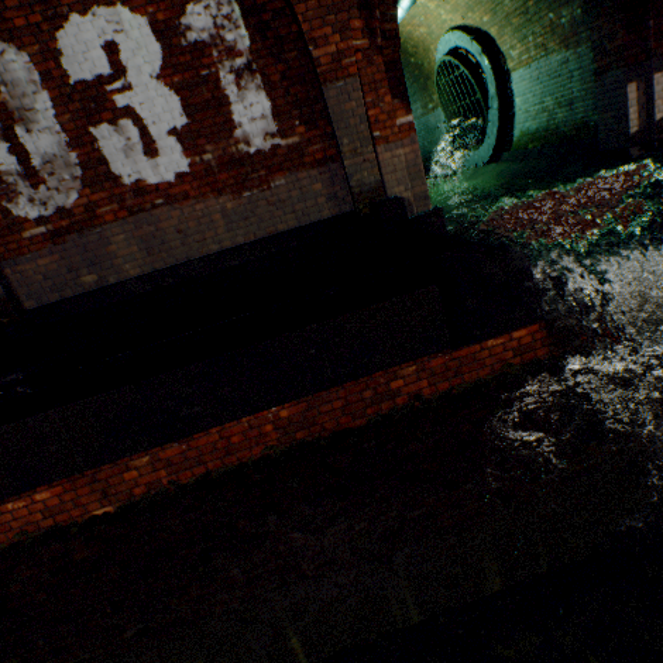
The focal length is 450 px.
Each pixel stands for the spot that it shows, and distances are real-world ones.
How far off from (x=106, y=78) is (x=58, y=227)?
6.25 feet

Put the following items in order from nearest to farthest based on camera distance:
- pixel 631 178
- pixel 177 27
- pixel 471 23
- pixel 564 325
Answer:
pixel 564 325 → pixel 177 27 → pixel 631 178 → pixel 471 23

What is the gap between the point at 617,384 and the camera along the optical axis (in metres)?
5.32

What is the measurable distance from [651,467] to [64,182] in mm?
8385

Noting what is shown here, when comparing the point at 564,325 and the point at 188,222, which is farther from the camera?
the point at 188,222

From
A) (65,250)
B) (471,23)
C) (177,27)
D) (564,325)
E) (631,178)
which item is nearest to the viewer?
(564,325)

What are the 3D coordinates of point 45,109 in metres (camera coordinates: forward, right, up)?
(5.52, -3.36, 2.62)

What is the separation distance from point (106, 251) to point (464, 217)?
603 cm

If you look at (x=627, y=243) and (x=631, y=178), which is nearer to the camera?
(x=627, y=243)

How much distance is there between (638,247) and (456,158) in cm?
1050

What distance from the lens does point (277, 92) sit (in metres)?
5.77

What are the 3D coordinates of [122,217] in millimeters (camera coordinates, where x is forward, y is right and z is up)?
(5972, -2686, 1464)

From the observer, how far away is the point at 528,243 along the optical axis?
500 centimetres

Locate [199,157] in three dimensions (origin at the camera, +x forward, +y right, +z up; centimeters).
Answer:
(588, -167, 223)

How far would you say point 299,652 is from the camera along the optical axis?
18.4 ft

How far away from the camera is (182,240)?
20.2 ft

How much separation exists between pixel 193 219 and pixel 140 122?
50.0 inches

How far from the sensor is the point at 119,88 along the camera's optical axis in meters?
5.55

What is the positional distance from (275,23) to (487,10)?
6695 millimetres

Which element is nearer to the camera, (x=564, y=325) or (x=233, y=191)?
(x=564, y=325)

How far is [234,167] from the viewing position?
5.96 meters

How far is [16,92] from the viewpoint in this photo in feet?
17.8

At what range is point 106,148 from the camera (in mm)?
5721
